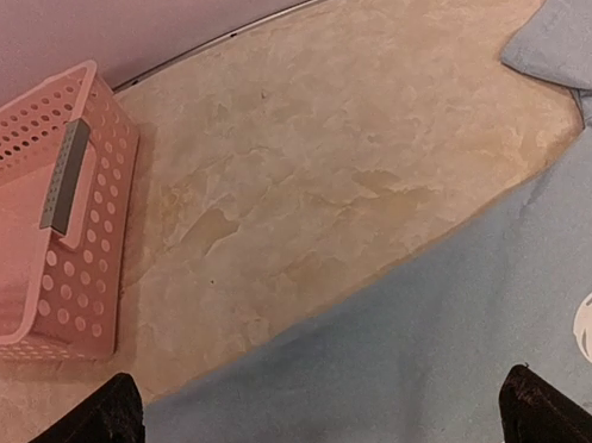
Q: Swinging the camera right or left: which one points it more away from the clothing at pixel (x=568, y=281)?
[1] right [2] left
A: 2
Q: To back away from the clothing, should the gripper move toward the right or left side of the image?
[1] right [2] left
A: 2
